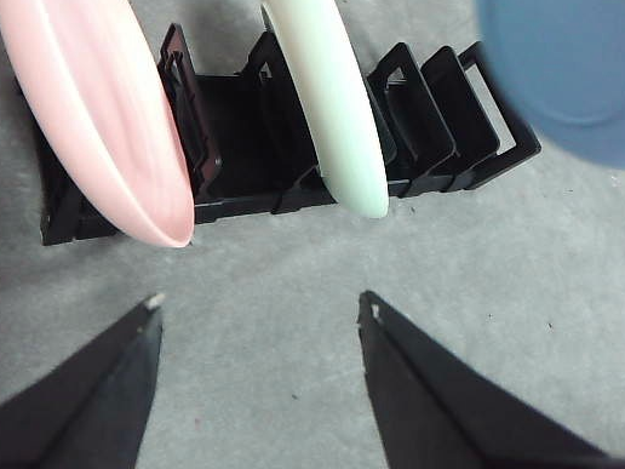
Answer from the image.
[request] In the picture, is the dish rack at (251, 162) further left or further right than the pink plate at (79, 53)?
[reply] right
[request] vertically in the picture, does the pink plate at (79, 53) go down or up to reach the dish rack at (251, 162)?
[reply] down
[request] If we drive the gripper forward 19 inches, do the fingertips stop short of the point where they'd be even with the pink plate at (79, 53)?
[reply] No
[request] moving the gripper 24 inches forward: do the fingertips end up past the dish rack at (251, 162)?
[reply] Yes
